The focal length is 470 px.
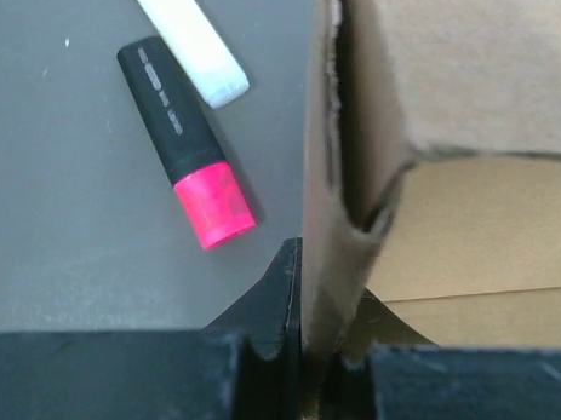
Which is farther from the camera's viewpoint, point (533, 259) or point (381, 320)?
point (533, 259)

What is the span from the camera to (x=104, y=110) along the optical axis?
0.759 ft

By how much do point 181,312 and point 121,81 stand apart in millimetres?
115

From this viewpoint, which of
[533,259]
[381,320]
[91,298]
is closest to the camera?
[381,320]

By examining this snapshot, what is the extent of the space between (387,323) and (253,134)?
0.536 ft

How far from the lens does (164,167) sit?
8.98 inches

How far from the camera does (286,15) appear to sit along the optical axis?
243 millimetres

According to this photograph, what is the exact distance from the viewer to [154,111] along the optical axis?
219mm

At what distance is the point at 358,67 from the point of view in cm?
6.3

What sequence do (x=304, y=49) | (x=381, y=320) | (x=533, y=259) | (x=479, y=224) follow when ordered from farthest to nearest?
(x=304, y=49) > (x=533, y=259) > (x=479, y=224) > (x=381, y=320)

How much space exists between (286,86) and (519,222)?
130mm

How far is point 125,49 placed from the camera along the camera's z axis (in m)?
0.225

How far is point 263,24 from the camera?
0.242 meters

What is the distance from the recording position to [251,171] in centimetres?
22.9

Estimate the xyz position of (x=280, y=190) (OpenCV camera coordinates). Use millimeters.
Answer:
(0, -9, 229)

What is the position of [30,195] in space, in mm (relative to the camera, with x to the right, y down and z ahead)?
(-115, -7, 224)

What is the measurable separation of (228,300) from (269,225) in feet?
0.128

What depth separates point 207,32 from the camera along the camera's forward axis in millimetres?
228

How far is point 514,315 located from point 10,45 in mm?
275

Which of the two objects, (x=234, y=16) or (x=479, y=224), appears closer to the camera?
(x=479, y=224)

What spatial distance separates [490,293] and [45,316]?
0.202 m

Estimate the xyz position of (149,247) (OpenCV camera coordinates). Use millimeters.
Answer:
(-60, 17, 222)

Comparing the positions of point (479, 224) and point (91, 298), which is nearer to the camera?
point (479, 224)
